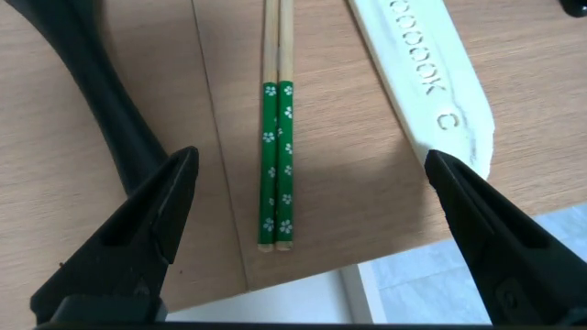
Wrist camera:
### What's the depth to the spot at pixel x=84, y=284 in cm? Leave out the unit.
6.4

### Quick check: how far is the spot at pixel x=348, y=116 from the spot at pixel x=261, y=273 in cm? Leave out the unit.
8.2

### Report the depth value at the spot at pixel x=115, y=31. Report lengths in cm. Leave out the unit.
15.3

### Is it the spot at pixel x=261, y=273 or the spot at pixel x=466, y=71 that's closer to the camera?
spot at pixel x=261, y=273

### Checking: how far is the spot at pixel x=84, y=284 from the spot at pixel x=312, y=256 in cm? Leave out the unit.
8.4

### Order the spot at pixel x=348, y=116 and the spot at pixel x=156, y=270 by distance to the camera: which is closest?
spot at pixel x=156, y=270

